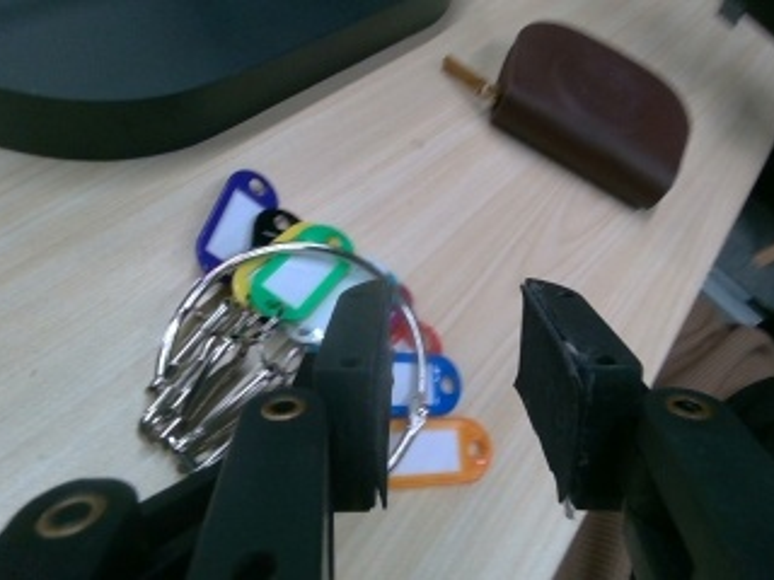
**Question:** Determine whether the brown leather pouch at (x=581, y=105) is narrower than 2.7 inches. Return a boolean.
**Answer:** false

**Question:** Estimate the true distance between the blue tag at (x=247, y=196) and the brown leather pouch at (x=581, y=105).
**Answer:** about 6.7 inches

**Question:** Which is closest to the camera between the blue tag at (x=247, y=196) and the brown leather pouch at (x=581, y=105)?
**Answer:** the blue tag

